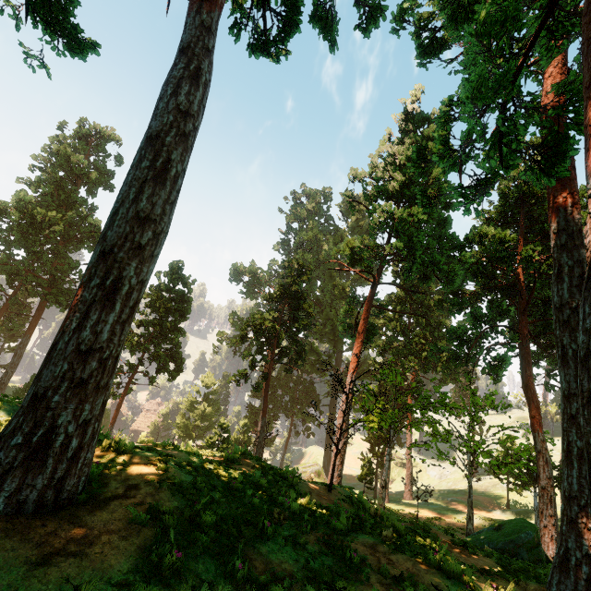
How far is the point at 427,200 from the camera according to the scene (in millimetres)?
18484

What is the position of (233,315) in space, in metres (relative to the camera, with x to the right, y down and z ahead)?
(-12.19, 3.88, 57.81)

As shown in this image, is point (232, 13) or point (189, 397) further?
point (189, 397)

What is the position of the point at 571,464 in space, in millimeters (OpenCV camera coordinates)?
(7109, 4370, 7621)

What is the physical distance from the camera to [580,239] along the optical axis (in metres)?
8.98

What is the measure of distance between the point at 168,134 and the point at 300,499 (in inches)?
420

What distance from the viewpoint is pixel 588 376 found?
1959mm

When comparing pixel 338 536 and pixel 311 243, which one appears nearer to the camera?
pixel 338 536

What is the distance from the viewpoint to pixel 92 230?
37.8 meters

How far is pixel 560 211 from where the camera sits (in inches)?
376

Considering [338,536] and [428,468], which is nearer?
[338,536]

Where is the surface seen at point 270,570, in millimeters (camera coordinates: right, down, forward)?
(-448, 4845, 5211)

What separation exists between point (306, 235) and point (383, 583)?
53.9 m

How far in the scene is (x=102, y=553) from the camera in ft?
12.9

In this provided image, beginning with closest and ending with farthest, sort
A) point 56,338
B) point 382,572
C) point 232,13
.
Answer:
point 56,338
point 382,572
point 232,13

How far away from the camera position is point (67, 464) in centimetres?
454

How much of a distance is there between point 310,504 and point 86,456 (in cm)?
700

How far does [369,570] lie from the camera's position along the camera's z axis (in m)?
5.99

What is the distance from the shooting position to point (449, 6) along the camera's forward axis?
28.1ft

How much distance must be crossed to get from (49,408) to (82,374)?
60 cm

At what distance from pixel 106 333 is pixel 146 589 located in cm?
358

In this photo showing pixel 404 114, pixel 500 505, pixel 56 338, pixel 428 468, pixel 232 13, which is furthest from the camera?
pixel 428 468

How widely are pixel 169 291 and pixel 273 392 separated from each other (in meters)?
33.6
